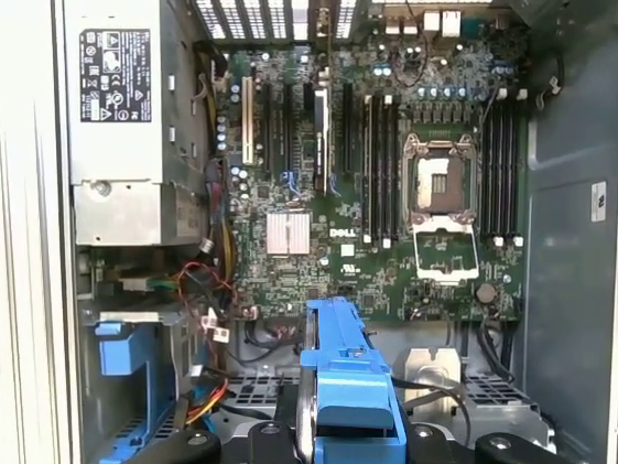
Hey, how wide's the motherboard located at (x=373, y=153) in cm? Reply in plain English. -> Somewhere near 31.0 cm.
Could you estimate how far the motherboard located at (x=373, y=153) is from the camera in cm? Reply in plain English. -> Approximately 45.0 cm.
